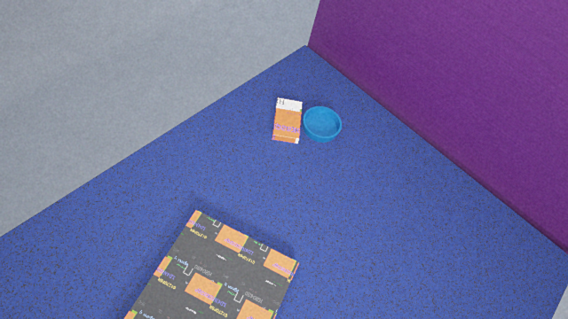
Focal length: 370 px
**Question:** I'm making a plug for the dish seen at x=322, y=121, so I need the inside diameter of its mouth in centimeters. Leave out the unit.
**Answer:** 6.2

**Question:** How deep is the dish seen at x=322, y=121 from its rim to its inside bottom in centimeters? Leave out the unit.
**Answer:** 1.3

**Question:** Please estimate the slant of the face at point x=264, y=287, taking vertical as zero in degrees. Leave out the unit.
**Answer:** 90

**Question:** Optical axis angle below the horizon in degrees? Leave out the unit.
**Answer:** 58

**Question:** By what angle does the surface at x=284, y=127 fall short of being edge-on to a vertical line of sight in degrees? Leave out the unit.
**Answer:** 90

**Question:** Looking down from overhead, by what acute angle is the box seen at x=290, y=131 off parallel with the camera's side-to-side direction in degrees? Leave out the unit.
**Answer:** 85

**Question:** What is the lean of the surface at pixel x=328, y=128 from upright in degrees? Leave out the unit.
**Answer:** 90

